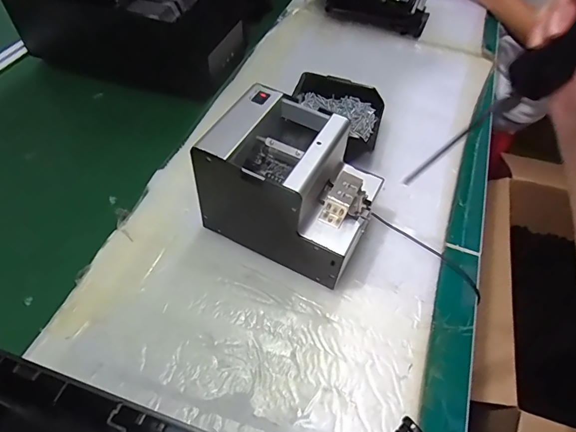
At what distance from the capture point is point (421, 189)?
0.566m

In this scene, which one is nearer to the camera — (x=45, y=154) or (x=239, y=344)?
(x=239, y=344)

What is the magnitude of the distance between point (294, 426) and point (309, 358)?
66 millimetres

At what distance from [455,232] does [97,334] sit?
452 mm

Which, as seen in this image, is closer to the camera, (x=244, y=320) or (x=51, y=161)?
(x=244, y=320)

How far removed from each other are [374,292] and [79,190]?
0.533 metres

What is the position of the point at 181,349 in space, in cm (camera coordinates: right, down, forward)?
(-10.9, 13.8, 41.2)

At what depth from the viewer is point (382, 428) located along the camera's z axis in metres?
0.380

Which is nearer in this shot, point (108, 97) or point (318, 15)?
point (108, 97)

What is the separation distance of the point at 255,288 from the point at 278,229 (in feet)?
0.263

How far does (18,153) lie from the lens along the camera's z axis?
0.663 m

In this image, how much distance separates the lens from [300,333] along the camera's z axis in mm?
432

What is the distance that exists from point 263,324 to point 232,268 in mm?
79

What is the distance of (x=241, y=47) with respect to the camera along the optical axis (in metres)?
0.737

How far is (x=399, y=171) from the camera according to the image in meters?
0.585

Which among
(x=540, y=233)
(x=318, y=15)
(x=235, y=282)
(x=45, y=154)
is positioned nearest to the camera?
(x=235, y=282)

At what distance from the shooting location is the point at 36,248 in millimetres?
658

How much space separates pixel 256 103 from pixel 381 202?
22.1 centimetres

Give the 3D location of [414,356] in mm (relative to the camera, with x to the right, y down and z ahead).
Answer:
(133, 148, 424)

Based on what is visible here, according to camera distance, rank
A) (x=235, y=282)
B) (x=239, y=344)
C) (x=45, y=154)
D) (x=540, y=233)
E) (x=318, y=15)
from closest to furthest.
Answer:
1. (x=239, y=344)
2. (x=235, y=282)
3. (x=45, y=154)
4. (x=318, y=15)
5. (x=540, y=233)

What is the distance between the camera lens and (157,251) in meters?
0.483

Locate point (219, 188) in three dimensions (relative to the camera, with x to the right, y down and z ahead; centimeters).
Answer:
(-7.3, -2.9, 42.6)

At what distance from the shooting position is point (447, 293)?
1.564 ft
